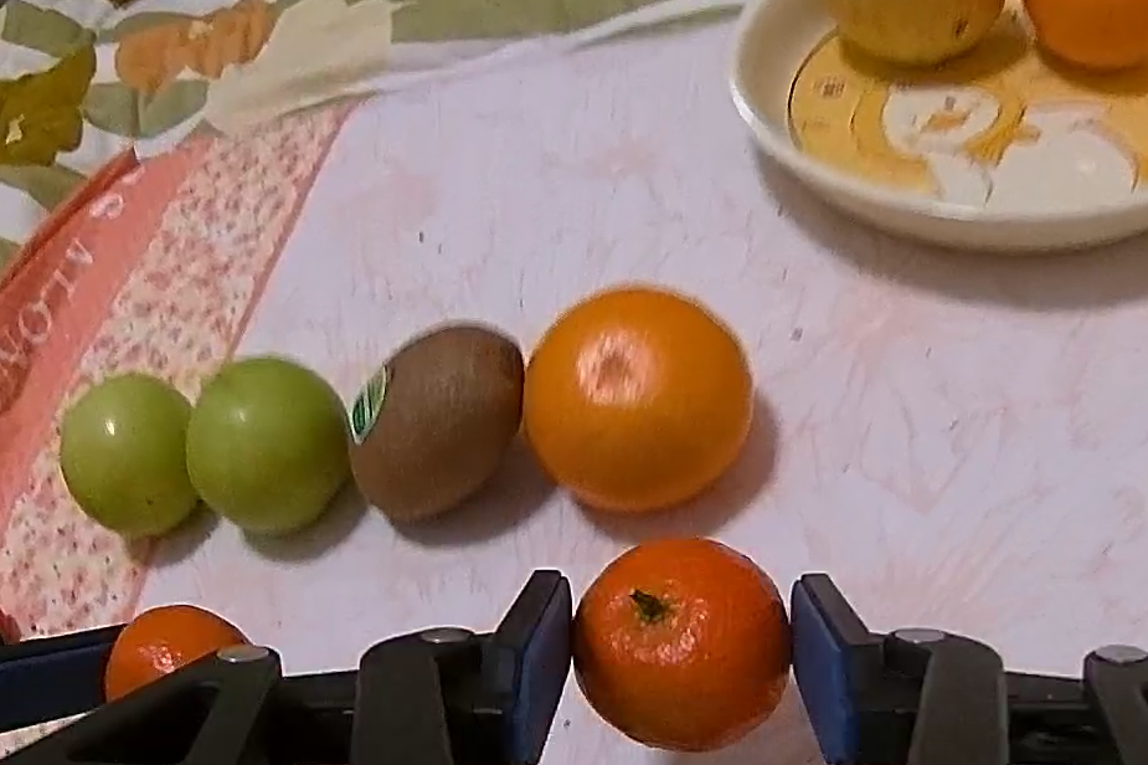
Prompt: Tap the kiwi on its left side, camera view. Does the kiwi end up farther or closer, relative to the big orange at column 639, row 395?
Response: Closer

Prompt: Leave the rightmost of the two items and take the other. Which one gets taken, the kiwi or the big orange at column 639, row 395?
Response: The kiwi

